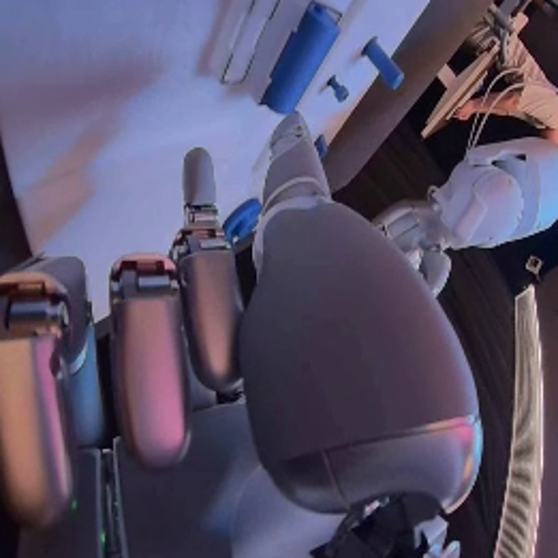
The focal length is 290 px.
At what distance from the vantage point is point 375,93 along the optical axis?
0.38 meters

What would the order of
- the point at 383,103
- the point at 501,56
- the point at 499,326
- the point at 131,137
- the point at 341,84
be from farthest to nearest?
1. the point at 499,326
2. the point at 501,56
3. the point at 383,103
4. the point at 341,84
5. the point at 131,137

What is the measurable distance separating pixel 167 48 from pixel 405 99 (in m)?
0.58

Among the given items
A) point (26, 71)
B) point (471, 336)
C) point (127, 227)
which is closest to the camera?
point (26, 71)

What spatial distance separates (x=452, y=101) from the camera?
132.7 cm

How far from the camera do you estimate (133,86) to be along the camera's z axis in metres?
0.12

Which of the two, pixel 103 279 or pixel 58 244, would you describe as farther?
pixel 103 279

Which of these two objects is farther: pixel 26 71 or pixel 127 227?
pixel 127 227

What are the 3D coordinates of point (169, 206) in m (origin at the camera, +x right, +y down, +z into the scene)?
(-0.093, -0.048, 0.230)

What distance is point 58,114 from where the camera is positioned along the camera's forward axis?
0.10m

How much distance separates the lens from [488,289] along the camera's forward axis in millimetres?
2171

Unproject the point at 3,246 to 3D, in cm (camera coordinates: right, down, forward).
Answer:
(-16.4, -0.9, 12.3)

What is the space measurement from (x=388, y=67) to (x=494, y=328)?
8.152ft

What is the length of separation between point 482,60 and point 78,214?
1.81 meters

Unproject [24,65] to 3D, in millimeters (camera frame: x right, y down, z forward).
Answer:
(-95, -61, 68)

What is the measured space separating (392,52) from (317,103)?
5.11 inches

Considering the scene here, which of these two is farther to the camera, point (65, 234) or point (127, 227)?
point (127, 227)

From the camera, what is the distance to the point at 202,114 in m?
0.17

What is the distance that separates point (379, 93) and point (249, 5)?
340 millimetres

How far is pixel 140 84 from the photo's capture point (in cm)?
11.8

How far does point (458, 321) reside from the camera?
5.323ft

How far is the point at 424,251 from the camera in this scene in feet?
1.19

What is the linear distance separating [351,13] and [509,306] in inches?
129.33
